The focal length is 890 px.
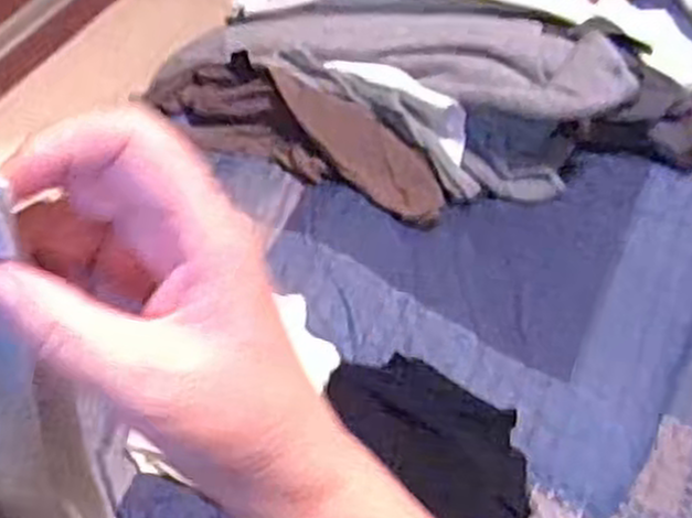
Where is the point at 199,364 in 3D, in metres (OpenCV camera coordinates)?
(-0.041, 0.029, 0.243)

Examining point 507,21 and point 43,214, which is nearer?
point 43,214

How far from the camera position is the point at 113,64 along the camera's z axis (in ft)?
7.859

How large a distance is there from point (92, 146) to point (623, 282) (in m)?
0.998

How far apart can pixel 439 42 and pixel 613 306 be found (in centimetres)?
39.2

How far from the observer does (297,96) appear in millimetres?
1192

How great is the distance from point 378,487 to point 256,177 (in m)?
0.921

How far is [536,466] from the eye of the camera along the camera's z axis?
94.7 centimetres

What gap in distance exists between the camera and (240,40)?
1222 millimetres

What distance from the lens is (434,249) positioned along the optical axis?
43.96 inches

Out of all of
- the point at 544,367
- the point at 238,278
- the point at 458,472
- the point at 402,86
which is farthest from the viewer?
the point at 402,86

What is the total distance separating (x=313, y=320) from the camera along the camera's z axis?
1.015 m

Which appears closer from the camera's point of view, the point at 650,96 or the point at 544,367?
the point at 544,367

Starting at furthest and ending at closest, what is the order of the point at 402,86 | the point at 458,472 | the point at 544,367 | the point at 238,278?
the point at 402,86 > the point at 544,367 > the point at 458,472 > the point at 238,278

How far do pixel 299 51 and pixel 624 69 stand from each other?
393 mm

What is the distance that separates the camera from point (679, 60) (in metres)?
1.316

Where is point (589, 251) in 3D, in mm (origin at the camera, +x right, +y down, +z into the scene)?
(290, -7, 1171)

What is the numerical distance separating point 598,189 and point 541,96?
0.562 ft

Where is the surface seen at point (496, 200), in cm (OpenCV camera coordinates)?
(18.3, -7.4, 119.5)

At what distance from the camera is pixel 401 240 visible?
1.108m

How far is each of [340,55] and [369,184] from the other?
0.188 m

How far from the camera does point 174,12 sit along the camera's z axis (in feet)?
7.942
